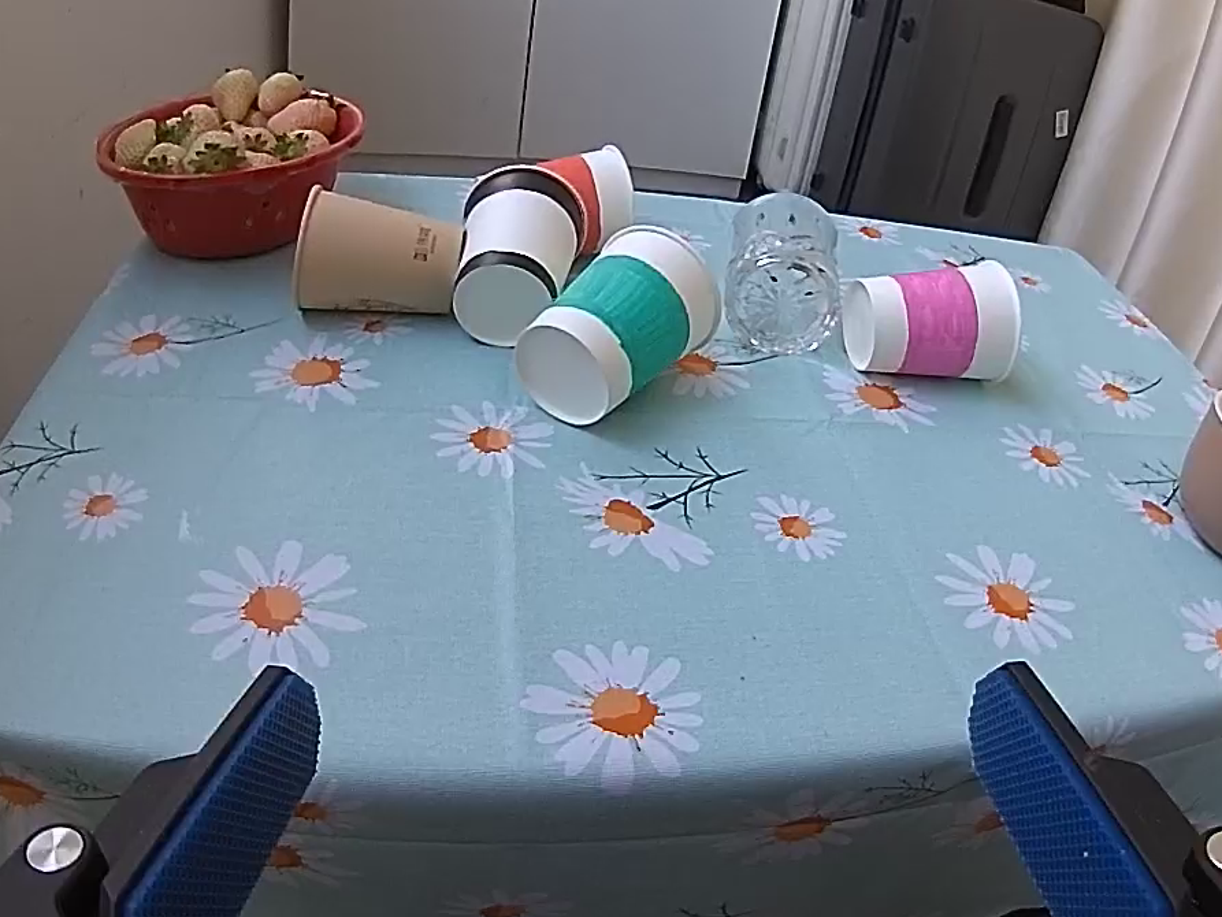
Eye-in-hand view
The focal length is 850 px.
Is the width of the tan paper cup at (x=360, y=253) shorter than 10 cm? Yes.
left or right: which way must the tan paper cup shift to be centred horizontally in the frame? Right.
